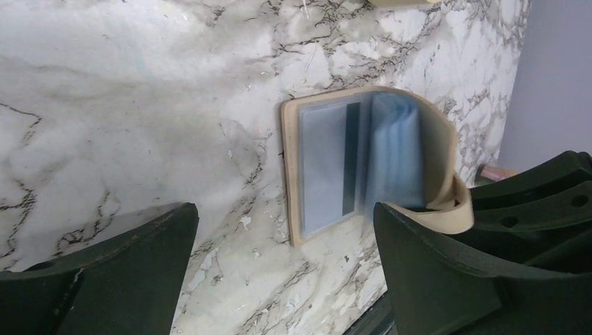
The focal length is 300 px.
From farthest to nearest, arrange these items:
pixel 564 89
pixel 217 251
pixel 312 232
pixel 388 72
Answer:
pixel 564 89, pixel 388 72, pixel 312 232, pixel 217 251

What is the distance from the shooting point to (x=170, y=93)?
132 millimetres

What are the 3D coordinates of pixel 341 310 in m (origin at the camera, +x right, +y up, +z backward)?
(0.042, -0.136, -0.295)

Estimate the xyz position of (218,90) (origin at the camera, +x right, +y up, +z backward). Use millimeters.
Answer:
(-40, 39, -148)

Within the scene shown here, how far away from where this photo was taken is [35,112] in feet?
0.334

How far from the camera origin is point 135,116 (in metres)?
0.124

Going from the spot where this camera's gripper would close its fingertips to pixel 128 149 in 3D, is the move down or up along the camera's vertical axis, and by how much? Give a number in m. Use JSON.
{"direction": "up", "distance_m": 0.028}

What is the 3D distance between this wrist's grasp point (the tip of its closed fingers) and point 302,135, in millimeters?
64

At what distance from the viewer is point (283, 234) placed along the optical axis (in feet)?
0.679

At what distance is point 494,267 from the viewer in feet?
0.230

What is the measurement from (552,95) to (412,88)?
44.9 cm

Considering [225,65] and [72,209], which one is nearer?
[72,209]

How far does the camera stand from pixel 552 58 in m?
0.537

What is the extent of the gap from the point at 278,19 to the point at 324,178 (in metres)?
0.110

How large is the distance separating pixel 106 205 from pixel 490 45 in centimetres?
49.8

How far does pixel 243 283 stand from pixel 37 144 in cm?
13.1

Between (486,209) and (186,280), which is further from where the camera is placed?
(486,209)

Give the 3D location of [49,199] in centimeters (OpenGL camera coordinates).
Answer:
(-9.2, -1.1, -11.0)

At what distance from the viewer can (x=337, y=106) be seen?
21.2 cm

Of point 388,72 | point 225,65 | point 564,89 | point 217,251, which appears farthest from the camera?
point 564,89

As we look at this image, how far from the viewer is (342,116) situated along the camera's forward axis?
21.8 centimetres

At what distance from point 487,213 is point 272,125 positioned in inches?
5.59

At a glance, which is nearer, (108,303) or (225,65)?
(108,303)

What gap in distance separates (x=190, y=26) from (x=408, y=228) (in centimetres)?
12.2

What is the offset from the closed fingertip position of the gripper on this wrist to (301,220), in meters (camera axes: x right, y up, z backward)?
(0.009, -0.016, -0.068)

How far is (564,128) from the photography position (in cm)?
55.4

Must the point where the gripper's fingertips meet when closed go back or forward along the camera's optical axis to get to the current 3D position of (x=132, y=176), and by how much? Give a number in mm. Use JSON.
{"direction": "back", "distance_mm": 20}
